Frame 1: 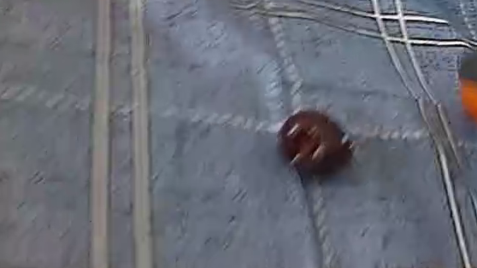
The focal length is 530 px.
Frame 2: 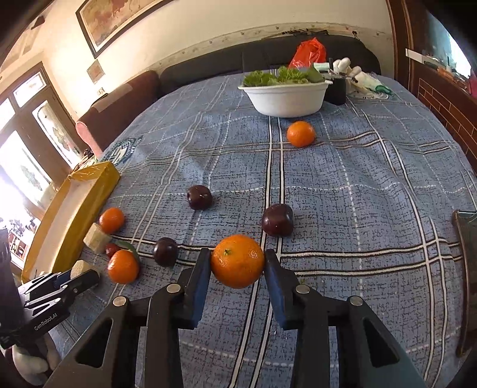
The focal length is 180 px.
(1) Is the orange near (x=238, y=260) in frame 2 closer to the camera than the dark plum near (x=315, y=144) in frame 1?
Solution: Yes.
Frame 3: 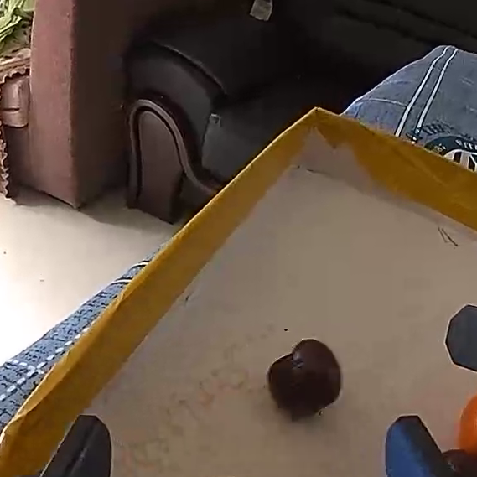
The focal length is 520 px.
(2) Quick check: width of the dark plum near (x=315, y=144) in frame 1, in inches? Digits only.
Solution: 1.0
